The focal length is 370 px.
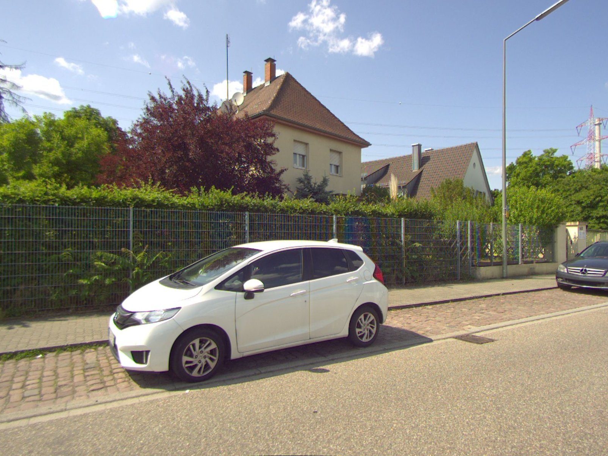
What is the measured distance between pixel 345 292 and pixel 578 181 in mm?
25400

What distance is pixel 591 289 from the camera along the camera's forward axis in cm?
1071

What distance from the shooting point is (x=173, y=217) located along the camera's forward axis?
27.4ft

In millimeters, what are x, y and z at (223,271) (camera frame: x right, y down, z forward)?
(-956, 500, 4407)

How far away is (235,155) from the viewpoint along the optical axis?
1400cm

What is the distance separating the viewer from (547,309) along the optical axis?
26.4 ft

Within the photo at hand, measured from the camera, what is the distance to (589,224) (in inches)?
885

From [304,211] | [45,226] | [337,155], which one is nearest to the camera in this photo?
[45,226]

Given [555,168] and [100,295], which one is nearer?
[100,295]

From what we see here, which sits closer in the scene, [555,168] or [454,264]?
[454,264]

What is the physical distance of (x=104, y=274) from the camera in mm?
7268

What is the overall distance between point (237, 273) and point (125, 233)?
15.2 ft

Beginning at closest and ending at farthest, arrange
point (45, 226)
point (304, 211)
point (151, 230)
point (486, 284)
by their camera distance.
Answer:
1. point (45, 226)
2. point (151, 230)
3. point (304, 211)
4. point (486, 284)

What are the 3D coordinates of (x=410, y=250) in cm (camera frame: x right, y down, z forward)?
(340, 71, 1204)

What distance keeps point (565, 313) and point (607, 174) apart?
769 inches

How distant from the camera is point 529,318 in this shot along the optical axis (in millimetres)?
7344

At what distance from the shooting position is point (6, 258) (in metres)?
6.84

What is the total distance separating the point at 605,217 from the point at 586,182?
8.69 ft

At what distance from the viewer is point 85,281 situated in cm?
698

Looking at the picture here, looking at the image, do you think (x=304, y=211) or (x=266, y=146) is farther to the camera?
(x=266, y=146)

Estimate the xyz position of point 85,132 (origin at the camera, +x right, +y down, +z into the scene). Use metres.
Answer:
(-11.89, -4.99, 20.10)

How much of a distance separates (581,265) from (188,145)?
39.6ft

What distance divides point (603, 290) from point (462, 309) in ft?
18.5
